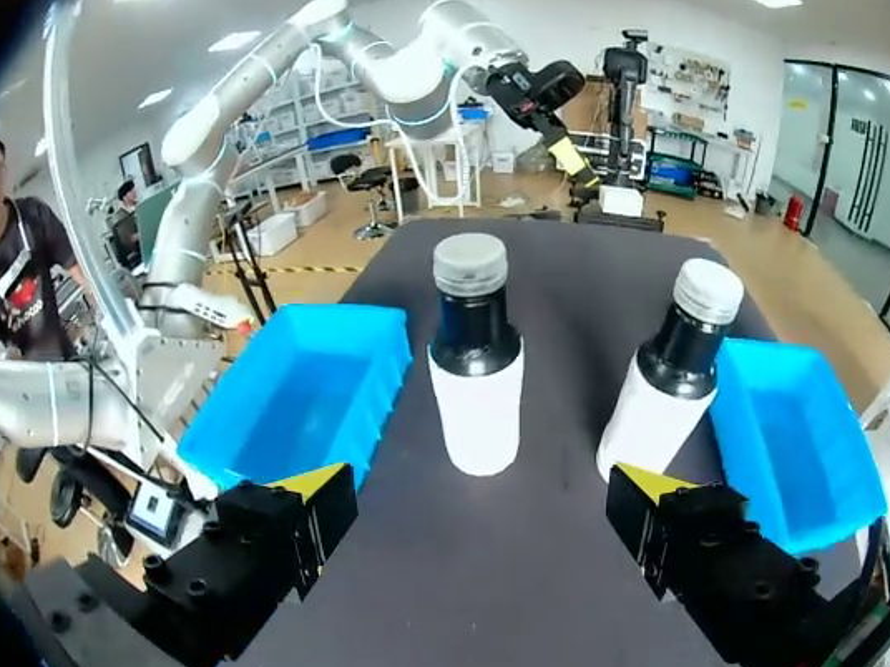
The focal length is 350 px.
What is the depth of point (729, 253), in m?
2.27
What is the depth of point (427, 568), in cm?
22.9
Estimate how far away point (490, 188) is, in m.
3.15
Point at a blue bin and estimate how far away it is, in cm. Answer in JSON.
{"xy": [304, 402], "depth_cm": 33.6}
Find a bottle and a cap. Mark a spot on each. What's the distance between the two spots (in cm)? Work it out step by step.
Bottle: pixel (669, 385), depth ≈ 19.2 cm
Cap: pixel (470, 261), depth ≈ 17.1 cm
Gap across the image ≈ 13.4 cm
Depth gap = 19.2 − 17.1 = 2.1 cm
Distance = √(gap across the image² + depth gap²) = √(13.4² + 2.1²) = 13.6 cm
